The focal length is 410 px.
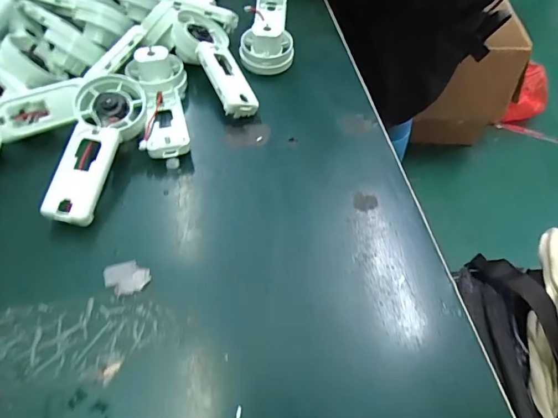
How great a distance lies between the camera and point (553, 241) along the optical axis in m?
0.411

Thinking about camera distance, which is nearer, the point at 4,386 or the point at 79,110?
the point at 4,386

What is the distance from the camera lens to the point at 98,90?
0.822ft

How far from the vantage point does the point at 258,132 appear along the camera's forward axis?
0.273 metres

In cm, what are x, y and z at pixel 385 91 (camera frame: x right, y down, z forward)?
(15.8, -17.4, 60.7)

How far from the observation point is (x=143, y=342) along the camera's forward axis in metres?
0.189

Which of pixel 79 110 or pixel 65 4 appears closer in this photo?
pixel 79 110

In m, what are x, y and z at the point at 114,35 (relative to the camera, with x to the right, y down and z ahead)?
(-0.119, -0.126, 0.296)

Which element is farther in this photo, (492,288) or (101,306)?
(492,288)

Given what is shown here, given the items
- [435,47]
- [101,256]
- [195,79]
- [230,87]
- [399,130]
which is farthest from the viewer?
[399,130]

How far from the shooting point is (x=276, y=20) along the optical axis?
357 millimetres

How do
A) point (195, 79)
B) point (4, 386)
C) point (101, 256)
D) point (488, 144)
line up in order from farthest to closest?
point (488, 144) > point (195, 79) > point (101, 256) > point (4, 386)

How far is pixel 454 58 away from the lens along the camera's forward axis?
63.5 centimetres

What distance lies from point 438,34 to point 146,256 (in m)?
0.528

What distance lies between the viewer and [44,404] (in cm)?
17.1

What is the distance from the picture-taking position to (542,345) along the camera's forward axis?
1.096 feet

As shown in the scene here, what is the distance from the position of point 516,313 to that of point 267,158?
0.867 feet

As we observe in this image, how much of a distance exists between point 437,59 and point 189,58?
44.8cm

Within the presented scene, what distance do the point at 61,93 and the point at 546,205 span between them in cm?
152.3

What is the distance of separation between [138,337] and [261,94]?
18.1 centimetres

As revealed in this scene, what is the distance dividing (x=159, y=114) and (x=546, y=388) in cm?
35.0

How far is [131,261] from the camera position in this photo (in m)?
0.213

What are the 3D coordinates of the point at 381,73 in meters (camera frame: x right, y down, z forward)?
(0.143, -0.190, 0.575)
